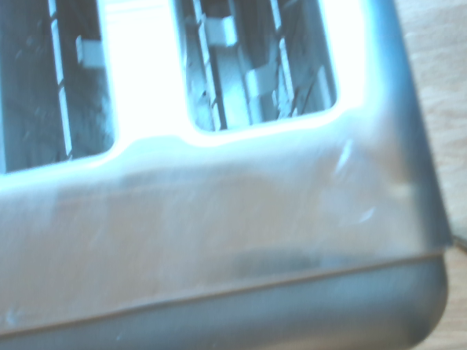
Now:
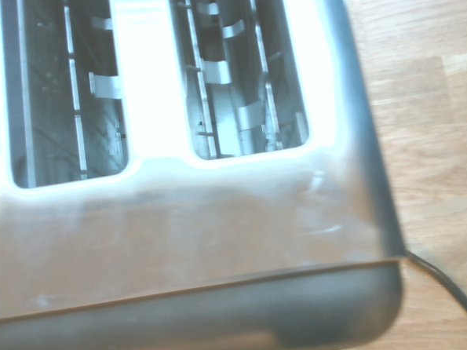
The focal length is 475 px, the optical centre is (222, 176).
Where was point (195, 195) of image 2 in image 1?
[194, 178]
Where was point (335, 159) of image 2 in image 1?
[367, 127]
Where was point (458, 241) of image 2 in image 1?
out of view
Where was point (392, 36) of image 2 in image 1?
out of view
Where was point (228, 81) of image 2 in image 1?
[234, 41]
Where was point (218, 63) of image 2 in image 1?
[223, 20]
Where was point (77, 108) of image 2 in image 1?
[60, 79]
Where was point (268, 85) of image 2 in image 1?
[278, 40]
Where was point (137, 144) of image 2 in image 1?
[121, 117]
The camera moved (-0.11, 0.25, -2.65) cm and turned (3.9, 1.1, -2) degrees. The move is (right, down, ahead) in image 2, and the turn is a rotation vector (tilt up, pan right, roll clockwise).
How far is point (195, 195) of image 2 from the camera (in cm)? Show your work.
Match in image 1: (194, 178)
Lens distortion: small
With the camera's turn undone = (194, 178) rotated by (-3.9, -1.1, 2) degrees = (184, 209)
Disparity in y = 209 - 195 = 14 px
Pixels from centre = 209 - 176 = 33 px
Depth = (focal length * move down - pixels from centre * move ahead) / disparity = (475 * 0.25 - 33 * (-2.65)) / 14 = (118.75 - (-87.45)) / 14 = 206.2 / 14 = 14.7 cm
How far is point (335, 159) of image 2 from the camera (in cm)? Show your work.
Match in image 1: (367, 127)
Lens distortion: small
With the camera's turn undone = (367, 127) rotated by (-3.9, -1.1, 2) degrees = (358, 165)
Disparity in x = 358 - 335 = 23 px
Pixels from centre = 358 - 222 = 136 px
Depth = (focal length * move right - pixels from centre * move ahead) / disparity = (475 * (-0.11) - 136 * (-2.65)) / 23 = (-52.25 - (-360.4)) / 23 = 308.15 / 23 = 13.4 cm
